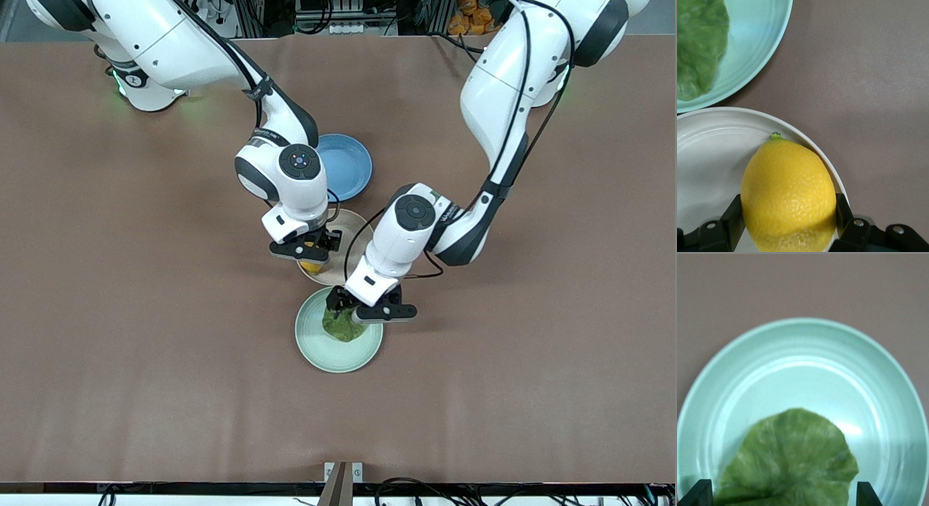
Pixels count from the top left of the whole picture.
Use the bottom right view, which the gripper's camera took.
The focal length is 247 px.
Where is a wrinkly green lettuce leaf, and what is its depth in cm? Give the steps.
Pixel: (786, 483)
Edge pixels: (723, 471), (848, 498)
Apparent size = sqrt((848 - 723)^2 + (498 - 471)^2) = 128 px
Real size ≈ 10.0 cm
Depth = focal length * real size / apparent size = 247 * 10.0 / 128 = 19.3 cm
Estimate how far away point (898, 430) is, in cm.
21.8
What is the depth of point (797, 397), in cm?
20.3
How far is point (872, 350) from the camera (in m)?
0.206
